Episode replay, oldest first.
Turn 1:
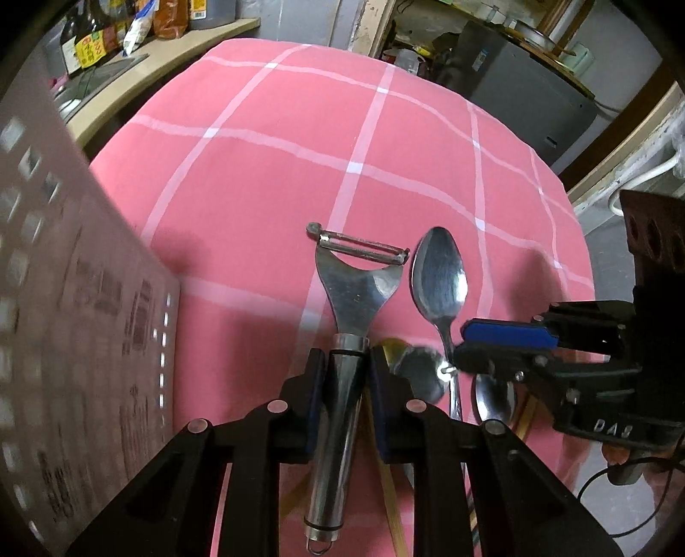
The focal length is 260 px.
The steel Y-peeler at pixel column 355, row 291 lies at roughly 132 millimetres from the camera.
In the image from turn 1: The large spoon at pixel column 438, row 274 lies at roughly 150 millimetres from the camera.
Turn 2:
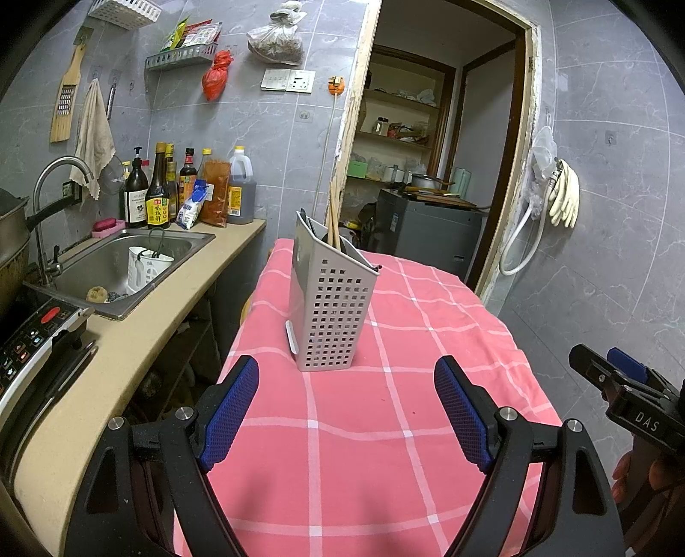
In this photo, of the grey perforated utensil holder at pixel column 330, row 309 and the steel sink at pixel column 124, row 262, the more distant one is the steel sink.
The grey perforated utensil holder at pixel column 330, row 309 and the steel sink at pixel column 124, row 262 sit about 698 millimetres from each other.
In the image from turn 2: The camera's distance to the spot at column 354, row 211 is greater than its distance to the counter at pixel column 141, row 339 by 1846 millimetres.
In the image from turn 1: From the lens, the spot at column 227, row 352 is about 115 millimetres away.
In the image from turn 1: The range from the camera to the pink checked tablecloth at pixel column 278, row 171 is 147 millimetres.
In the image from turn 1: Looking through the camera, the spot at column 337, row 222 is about 148 millimetres away.
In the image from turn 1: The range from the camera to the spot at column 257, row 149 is 148 millimetres.
